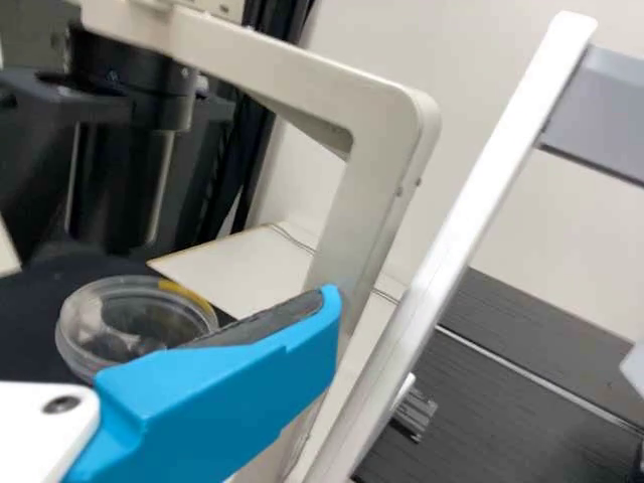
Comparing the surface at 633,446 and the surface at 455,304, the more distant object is the surface at 455,304.
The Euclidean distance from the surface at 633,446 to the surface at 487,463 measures 18.5 centimeters.
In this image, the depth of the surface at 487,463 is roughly 31.3 centimeters.
